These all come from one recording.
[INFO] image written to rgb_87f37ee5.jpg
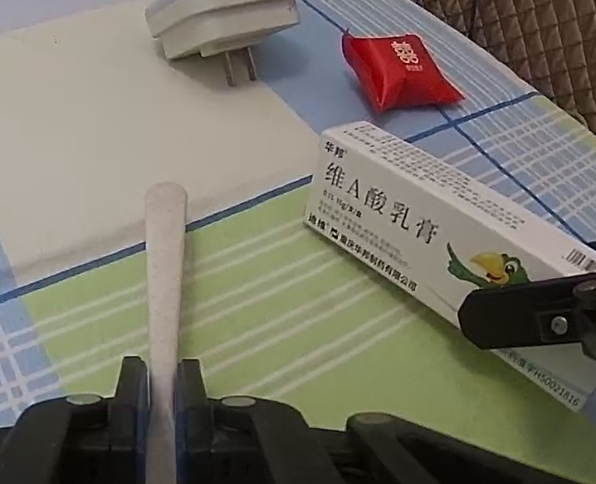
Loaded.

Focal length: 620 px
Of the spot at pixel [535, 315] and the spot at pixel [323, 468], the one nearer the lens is the spot at pixel [323, 468].
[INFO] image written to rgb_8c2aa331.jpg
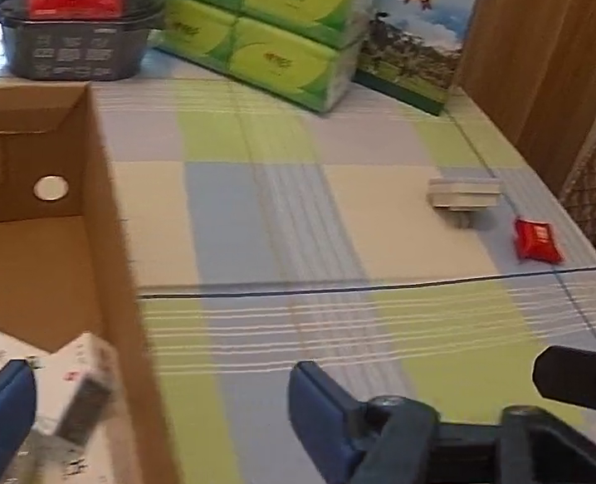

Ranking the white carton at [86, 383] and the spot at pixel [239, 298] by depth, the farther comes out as the spot at pixel [239, 298].
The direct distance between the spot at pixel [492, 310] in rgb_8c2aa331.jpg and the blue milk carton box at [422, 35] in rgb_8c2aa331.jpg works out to 37.2 cm.
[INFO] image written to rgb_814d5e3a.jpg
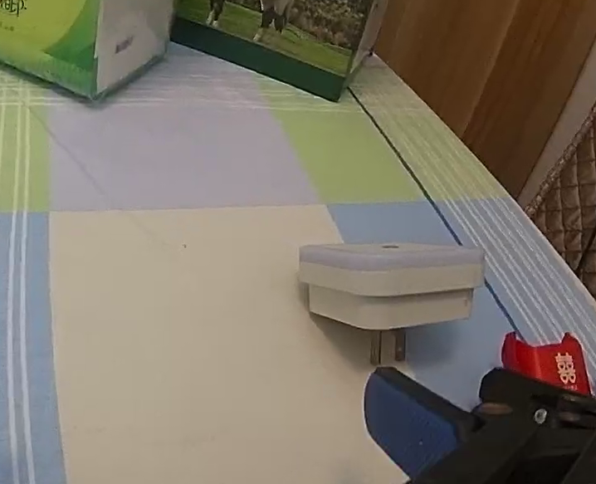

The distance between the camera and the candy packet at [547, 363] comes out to 25.0 cm.
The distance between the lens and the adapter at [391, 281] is 22.3 cm.
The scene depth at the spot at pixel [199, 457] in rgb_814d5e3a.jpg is 20.2 cm.
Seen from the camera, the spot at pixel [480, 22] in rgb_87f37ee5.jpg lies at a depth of 79.1 cm.
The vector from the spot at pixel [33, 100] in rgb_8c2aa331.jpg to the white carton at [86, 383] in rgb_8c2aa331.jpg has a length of 23.1 cm.
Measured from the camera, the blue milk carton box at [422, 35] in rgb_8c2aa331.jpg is 74.0 cm away.
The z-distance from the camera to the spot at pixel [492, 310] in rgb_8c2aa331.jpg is 54.3 cm.
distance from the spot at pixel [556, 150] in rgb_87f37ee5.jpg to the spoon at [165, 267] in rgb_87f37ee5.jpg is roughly 22.5 cm
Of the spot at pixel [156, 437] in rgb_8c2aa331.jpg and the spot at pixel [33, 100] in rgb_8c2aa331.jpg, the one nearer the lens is the spot at pixel [156, 437] in rgb_8c2aa331.jpg.
